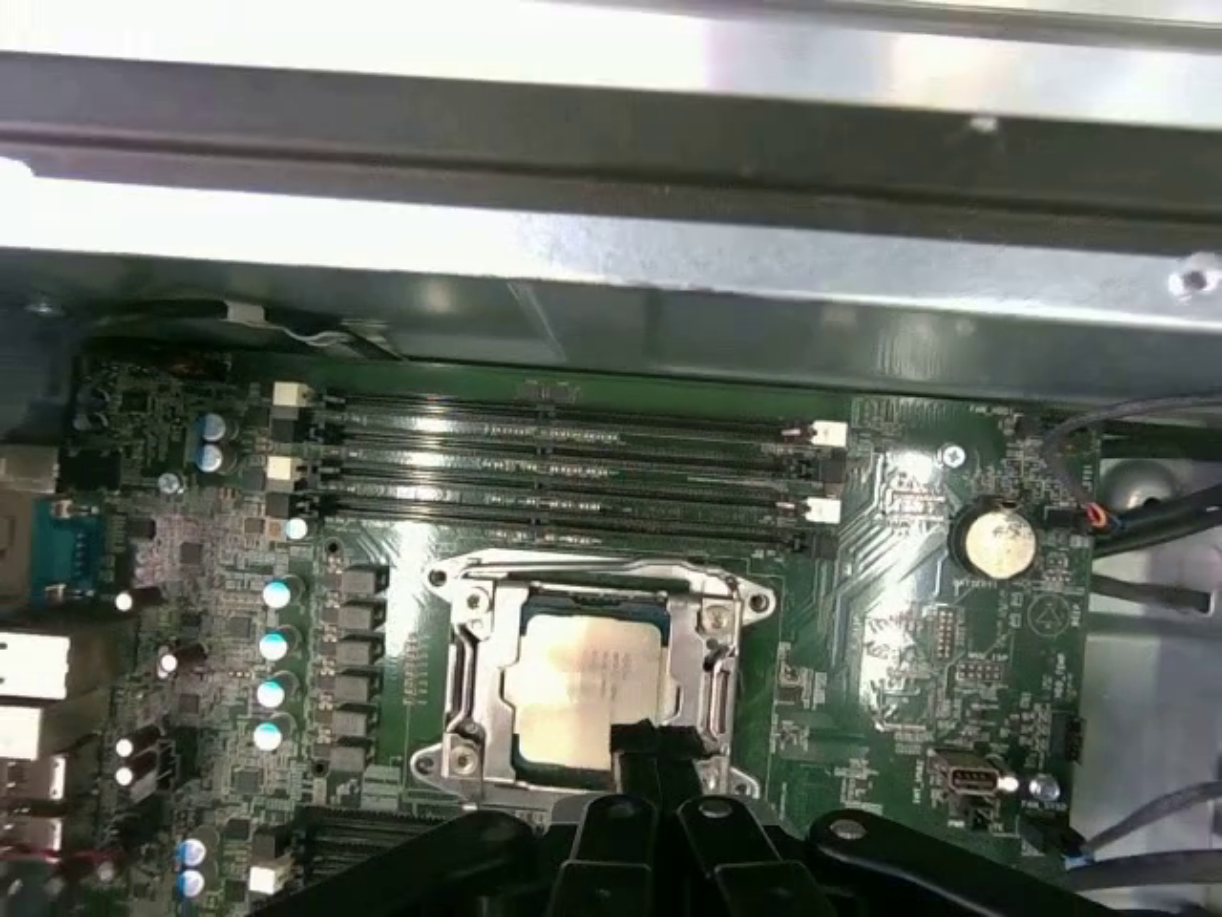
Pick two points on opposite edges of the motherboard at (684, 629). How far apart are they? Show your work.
Actual size ~ 29.4 cm
Edges: (33, 629), (1083, 629)
Size in the image = 1083 - 33 = 1050 px
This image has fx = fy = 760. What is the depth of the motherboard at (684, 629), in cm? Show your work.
Depth = focal length * actual size / size in the image = 760 * 29.4 / 1050 = 21.3 cm
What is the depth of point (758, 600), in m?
0.22
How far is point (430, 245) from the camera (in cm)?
7.3
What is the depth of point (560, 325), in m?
0.16
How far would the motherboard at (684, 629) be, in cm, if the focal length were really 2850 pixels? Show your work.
Depth = focal length * actual size / size in the image = 2850 * 29.4 / 1050 = 79.8 cm
